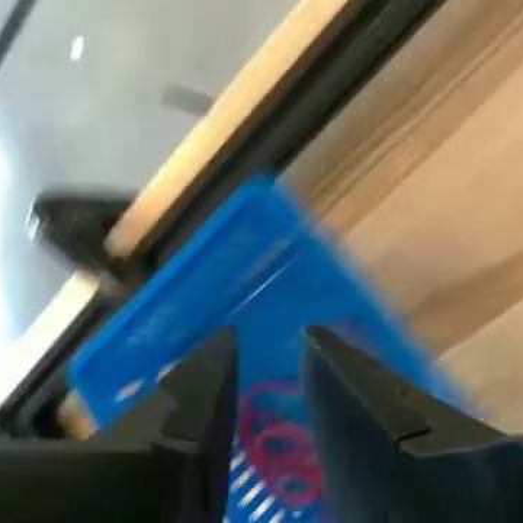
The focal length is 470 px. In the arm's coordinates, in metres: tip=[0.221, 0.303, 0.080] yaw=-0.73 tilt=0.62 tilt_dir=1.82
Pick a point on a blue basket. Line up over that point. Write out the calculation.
Blue basket: pixel (259, 278)
Going straight down, the gripper lands at: (369, 310)
Offset right in the image: about -0.044 m
Offset up in the image: about 0.012 m
Image right, in the arm's axes = (cos(yaw), sin(yaw)) = (cos(-0.73), sin(-0.73)) = (0.745, -0.667)
Image up, in the arm's axes = (-sin(yaw), cos(yaw)) = (0.667, 0.745)
Move = offset right * image right + offset up * image up = -0.044 * (0.745, -0.667) + 0.012 * (0.667, 0.745) = (-0.025, 0.038) m
New position = tip + move = (0.221, 0.303) + (-0.025, 0.038) = (0.196, 0.341) m
Length of the move = sqrt((-0.025)^2 + 0.038^2) = 0.045 m
Lined up before the move (within 0.02 m)? 0.045 >= 0.02, so no
